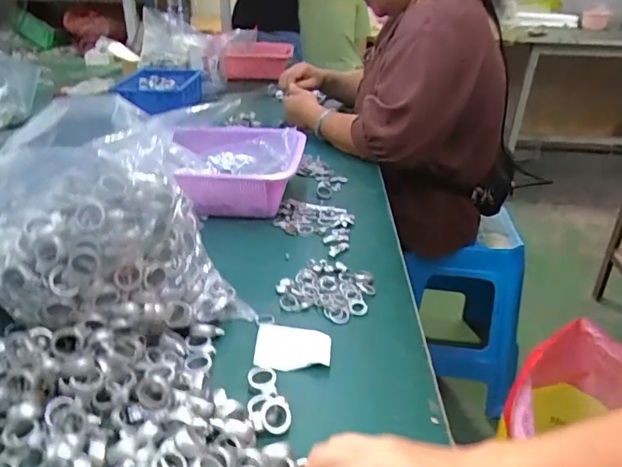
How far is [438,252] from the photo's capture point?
1.24 metres

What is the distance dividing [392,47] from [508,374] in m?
0.85

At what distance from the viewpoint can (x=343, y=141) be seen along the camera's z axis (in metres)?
0.99

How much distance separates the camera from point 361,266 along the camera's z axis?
62.6 cm

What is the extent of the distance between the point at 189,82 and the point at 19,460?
1.16 meters

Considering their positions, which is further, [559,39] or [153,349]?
[559,39]

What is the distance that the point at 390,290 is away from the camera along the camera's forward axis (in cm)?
58.8

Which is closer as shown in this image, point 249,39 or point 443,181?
point 443,181

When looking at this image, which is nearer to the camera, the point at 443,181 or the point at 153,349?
the point at 153,349

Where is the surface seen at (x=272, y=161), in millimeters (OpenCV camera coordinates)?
(-64, -119, 819)

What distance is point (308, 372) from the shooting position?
1.546ft

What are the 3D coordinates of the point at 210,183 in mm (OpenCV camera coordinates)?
(-142, -70, 697)

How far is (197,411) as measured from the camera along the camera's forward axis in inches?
15.52

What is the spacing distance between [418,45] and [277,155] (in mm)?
292

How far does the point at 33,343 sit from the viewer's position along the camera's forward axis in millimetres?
421

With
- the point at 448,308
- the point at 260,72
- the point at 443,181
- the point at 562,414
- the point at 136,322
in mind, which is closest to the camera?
the point at 136,322

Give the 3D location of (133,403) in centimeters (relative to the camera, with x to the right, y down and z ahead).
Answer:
(-14.7, 14.2, 41.0)

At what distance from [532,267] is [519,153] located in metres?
0.78

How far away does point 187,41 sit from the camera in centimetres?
148.6

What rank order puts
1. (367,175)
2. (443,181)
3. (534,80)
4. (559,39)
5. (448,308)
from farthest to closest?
(534,80), (559,39), (448,308), (443,181), (367,175)

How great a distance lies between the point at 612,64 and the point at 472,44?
6.224ft

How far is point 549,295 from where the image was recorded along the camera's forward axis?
1915 millimetres

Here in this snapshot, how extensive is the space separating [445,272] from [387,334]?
68.1 cm
